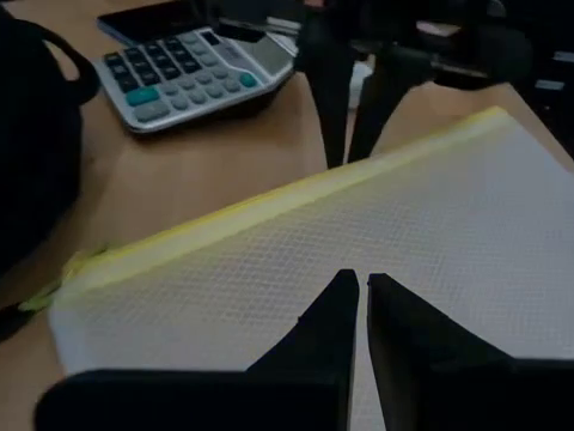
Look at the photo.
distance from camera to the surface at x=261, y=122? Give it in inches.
12.6 in
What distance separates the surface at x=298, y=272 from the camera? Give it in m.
0.220 m
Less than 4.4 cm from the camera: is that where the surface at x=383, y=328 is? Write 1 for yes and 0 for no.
0
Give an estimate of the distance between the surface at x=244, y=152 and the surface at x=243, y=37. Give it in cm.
7.9 cm
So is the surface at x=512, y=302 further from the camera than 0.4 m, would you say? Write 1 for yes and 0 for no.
0
